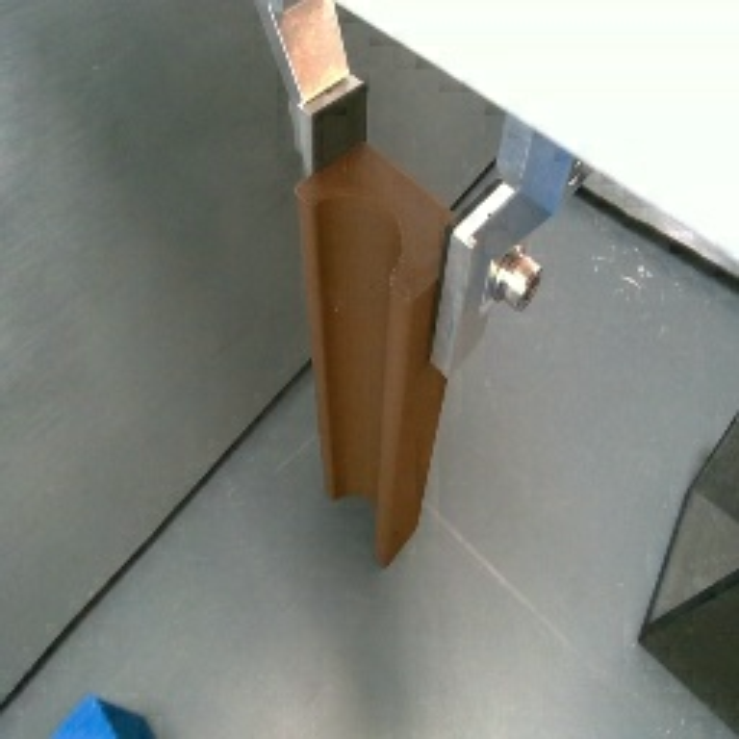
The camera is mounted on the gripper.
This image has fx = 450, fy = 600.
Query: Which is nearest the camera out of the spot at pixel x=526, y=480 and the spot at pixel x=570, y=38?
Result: spot at pixel x=570, y=38
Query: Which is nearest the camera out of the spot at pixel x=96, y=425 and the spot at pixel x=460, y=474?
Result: spot at pixel x=96, y=425
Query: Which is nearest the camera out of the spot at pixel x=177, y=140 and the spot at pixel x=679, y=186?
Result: spot at pixel x=679, y=186
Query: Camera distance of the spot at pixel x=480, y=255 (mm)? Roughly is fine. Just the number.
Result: 106
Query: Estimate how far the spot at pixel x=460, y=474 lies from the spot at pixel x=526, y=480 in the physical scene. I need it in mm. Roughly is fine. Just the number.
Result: 38
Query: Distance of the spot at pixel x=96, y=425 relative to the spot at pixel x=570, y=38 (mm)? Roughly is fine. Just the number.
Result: 226
